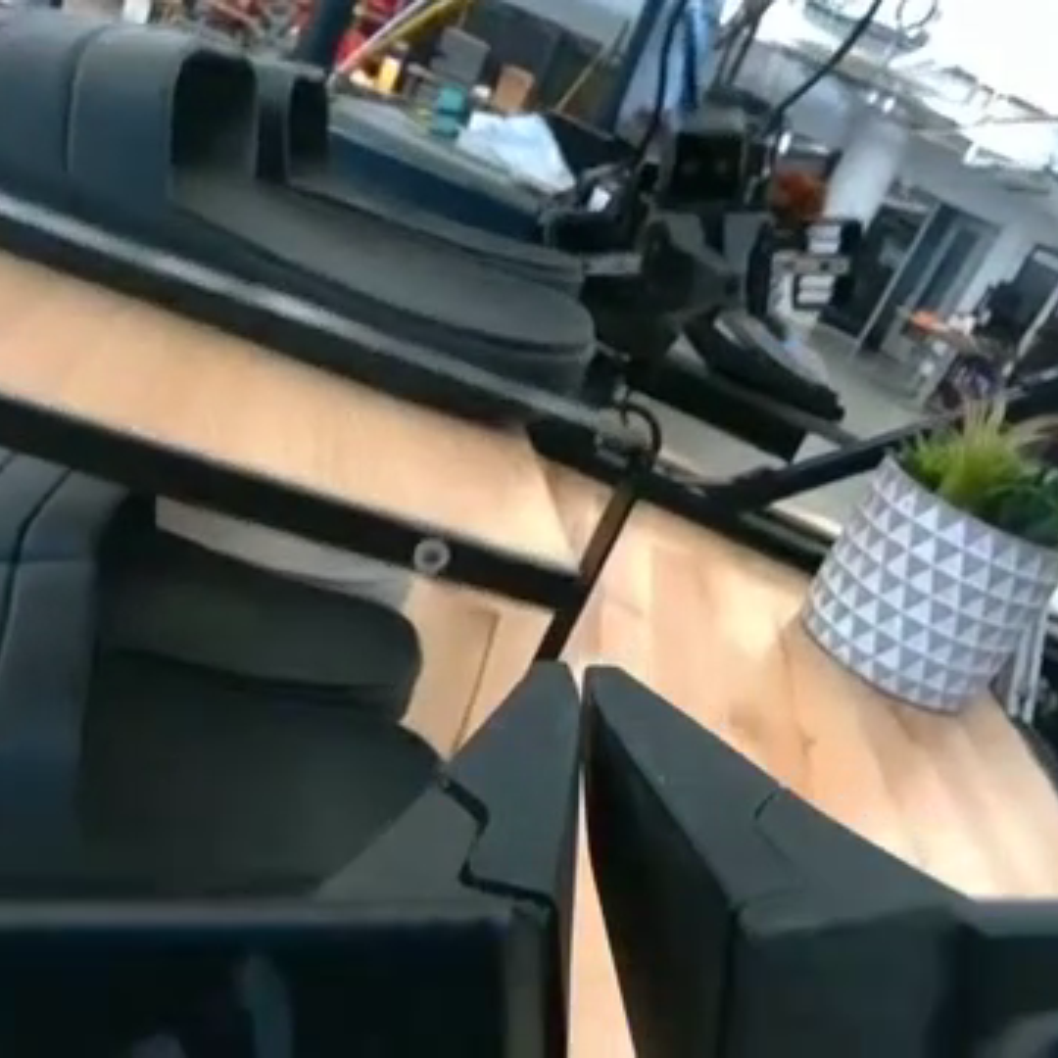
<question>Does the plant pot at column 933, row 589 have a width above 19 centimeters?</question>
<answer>no</answer>
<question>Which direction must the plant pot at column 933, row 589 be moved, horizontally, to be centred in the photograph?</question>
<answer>left</answer>
